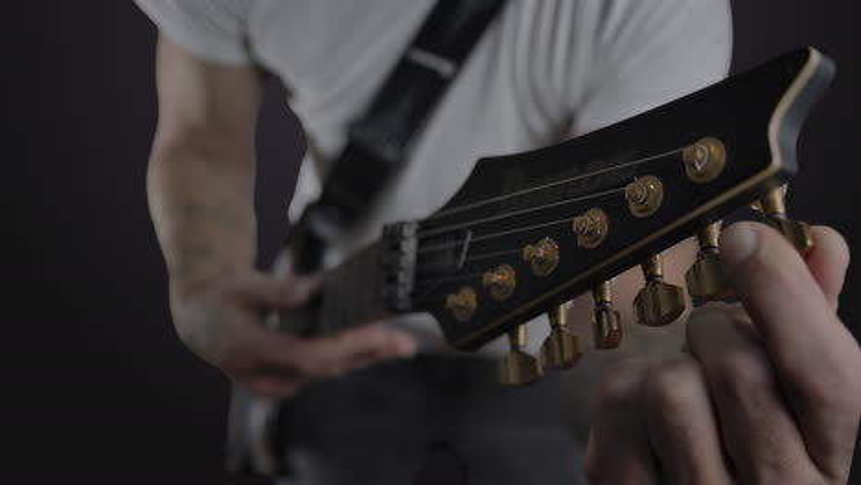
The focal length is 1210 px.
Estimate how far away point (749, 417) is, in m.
0.739
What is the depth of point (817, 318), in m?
0.709
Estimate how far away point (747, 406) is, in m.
0.738
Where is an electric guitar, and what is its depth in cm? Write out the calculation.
Pixel: (585, 225)
Endpoints: (238, 406), (834, 70)
Apparent span = √((834 - 238)² + (406 - 70)²) = 684 px
True span ≈ 45.0 cm
Distance = focal length × true span / apparent span = 1210 × 45.0 / 684 = 79.6 cm
